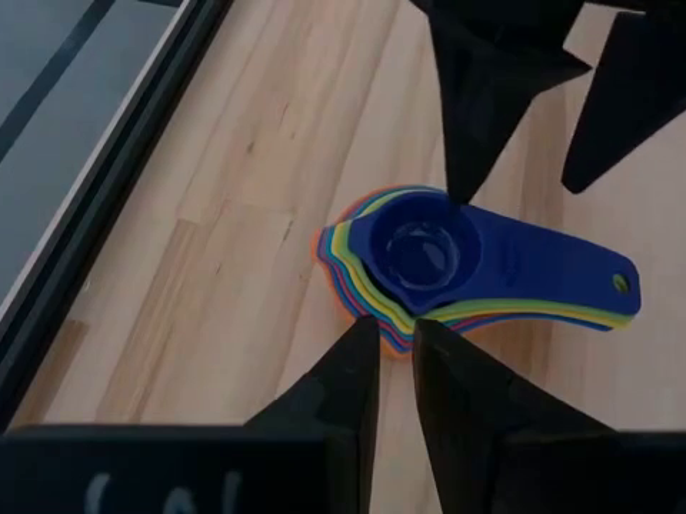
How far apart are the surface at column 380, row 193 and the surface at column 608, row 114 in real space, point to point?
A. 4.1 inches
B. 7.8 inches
A

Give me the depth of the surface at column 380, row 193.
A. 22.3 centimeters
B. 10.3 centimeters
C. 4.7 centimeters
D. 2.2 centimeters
A

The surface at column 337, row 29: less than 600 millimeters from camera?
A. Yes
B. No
A

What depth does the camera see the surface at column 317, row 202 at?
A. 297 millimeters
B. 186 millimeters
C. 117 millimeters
A

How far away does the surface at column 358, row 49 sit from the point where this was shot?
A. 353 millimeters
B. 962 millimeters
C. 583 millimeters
A

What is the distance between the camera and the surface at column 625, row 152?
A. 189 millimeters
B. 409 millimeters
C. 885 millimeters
A

